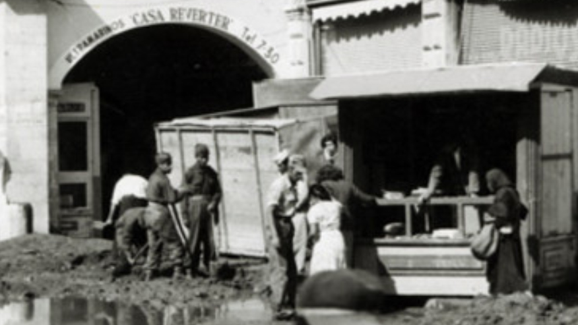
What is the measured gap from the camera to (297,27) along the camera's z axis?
2422 centimetres

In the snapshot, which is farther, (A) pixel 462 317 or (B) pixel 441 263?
(B) pixel 441 263

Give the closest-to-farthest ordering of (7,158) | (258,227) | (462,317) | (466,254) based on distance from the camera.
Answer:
(462,317) < (466,254) < (258,227) < (7,158)

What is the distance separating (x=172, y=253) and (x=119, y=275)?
856 mm

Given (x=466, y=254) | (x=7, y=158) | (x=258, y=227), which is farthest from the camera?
(x=7, y=158)

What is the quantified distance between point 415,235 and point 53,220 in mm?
10090

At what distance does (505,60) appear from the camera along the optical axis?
19716mm

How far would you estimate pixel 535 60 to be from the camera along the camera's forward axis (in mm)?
19387

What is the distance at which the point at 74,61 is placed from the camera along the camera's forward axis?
26558 millimetres

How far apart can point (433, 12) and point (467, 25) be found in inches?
21.6

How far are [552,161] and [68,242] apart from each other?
9.91 m

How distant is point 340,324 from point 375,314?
15 cm

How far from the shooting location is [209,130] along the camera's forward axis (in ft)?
71.3

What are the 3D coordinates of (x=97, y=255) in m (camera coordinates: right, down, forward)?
(-2.80, 1.36, 22.05)

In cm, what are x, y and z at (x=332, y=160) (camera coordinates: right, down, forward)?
(51, -2, 1788)

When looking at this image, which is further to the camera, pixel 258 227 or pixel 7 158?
pixel 7 158

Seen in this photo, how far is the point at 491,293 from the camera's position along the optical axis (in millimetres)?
15904

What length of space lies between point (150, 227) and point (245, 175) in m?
2.08

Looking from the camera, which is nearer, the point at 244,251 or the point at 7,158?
the point at 244,251

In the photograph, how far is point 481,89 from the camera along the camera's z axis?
15.8 m

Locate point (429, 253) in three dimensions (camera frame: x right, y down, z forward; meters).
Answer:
(1.52, 0.99, 16.50)

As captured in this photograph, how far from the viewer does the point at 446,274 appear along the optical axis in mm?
16471

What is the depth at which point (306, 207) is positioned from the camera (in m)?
16.0
